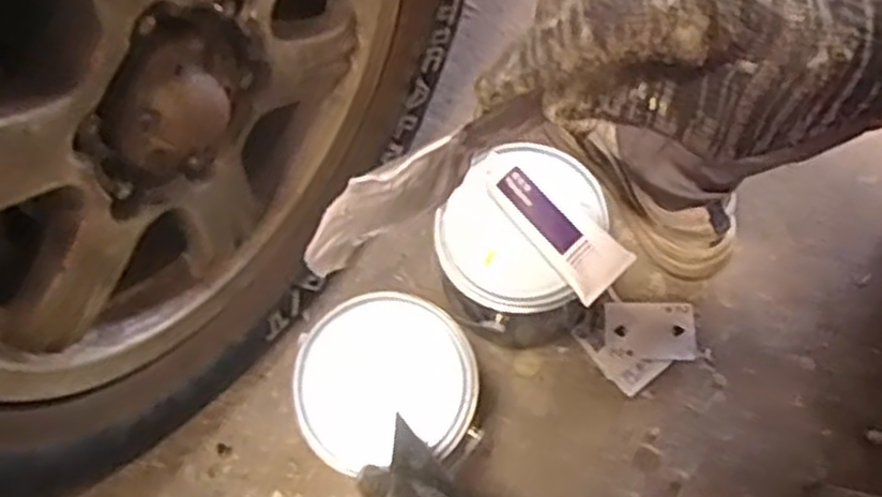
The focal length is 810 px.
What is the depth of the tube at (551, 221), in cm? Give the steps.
Opposite edges: (490, 154), (615, 280)
True size ≈ 14.5 cm
Size in pixels = √((615 - 490)² + (280 - 154)²) = 177 px
Depth = focal length · true size / size in pixels = 810 · 14.5 / 177 = 66.4 cm
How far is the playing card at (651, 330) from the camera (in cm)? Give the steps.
Opposite edges: (604, 332), (695, 333)
True size ≈ 9.0 cm
Size in pixels = √((695 - 604)² + (333 - 332)²) = 91 px
Depth = focal length · true size / size in pixels = 810 · 9.0 / 91 = 80.1 cm
